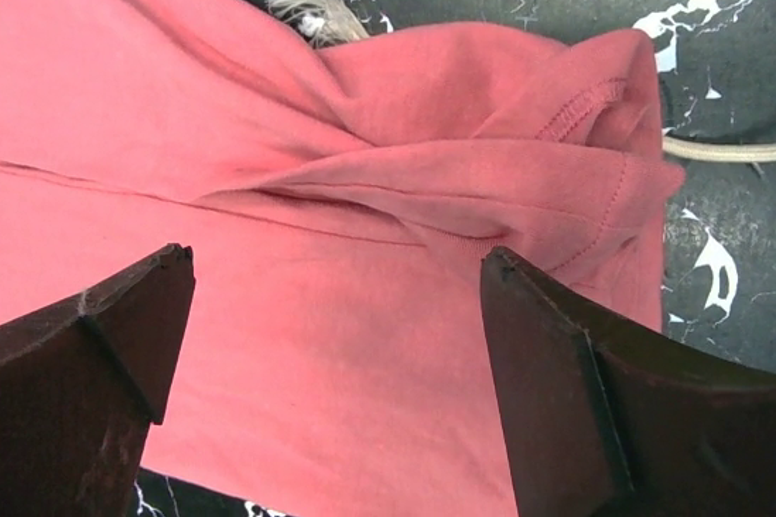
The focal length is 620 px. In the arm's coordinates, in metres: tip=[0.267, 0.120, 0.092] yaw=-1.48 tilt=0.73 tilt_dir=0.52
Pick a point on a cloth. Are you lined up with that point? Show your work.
Cloth: pixel (44, 112)
Spot straight below the gripper: (386, 213)
Error right in the image ≈ -0.158 m
Error up in the image ≈ 0.024 m
Image right, in the arm's axes = (cos(yaw), sin(yaw)) = (cos(-1.48), sin(-1.48)) = (0.091, -0.996)
Image up, in the arm's axes = (-sin(yaw), cos(yaw)) = (0.996, 0.091)
Move = error right * image right + error up * image up = -0.158 * (0.091, -0.996) + 0.024 * (0.996, 0.091) = (0.010, 0.160) m
Goal = tip + move = (0.267, 0.120) + (0.010, 0.160) = (0.277, 0.280) m
Distance to move = sqrt(0.010^2 + 0.160^2) = 0.160 m
Lined up (within 0.02 m)? 0.160 >= 0.02, so no
